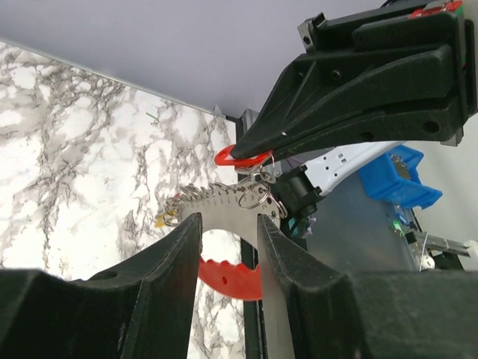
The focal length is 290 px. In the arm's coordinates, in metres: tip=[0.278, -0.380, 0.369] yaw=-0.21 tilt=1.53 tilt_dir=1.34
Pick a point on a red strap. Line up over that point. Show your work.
Red strap: at (222, 158)
Spot straight below the gripper: (122, 336)
Offset right in the image ≈ 0.003 m
Offset up in the image ≈ 0.058 m
Image right, in the arm's axes = (cos(yaw), sin(yaw)) = (cos(-0.21), sin(-0.21)) = (0.978, -0.208)
Image up, in the arm's axes = (-sin(yaw), cos(yaw)) = (0.208, 0.978)
Move = offset right × image right + offset up × image up = 0.003 × (0.978, -0.208) + 0.058 × (0.208, 0.978) = (0.015, 0.056) m
Target = tip + move = (0.278, -0.380) + (0.015, 0.056) = (0.293, -0.324) m
Length of the move = √(0.015² + 0.056²) = 0.058 m
Already lined up (within 0.02 m)? 0.058 ≥ 0.02, so no
